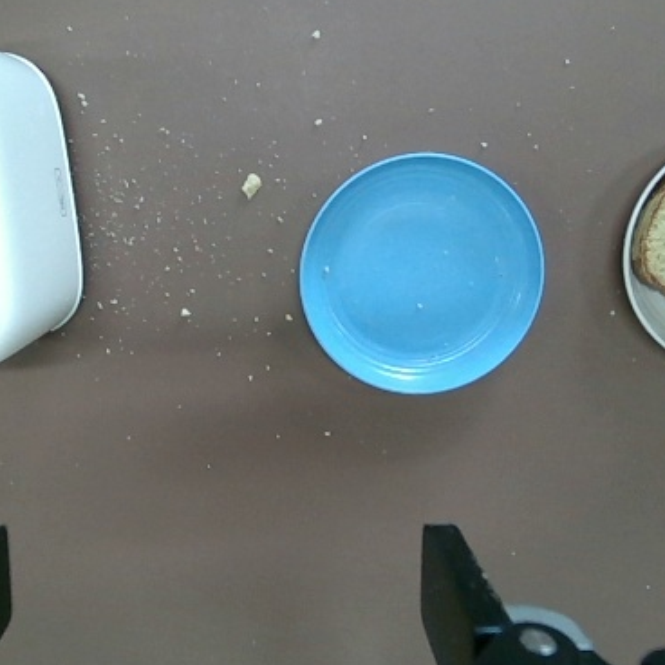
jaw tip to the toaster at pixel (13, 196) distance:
13.5 inches
